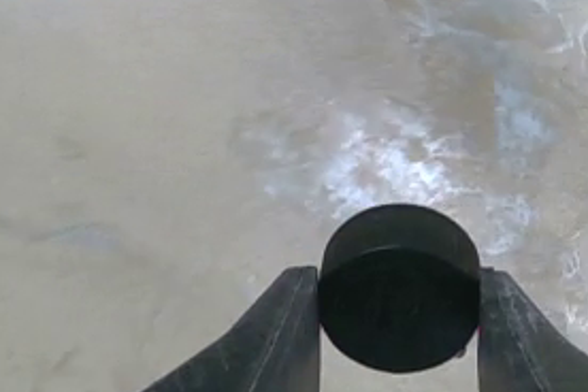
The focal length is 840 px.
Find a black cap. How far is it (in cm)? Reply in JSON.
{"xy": [399, 288], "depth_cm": 14.1}
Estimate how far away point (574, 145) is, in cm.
25.3
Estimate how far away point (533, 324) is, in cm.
11.2
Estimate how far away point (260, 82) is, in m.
0.259
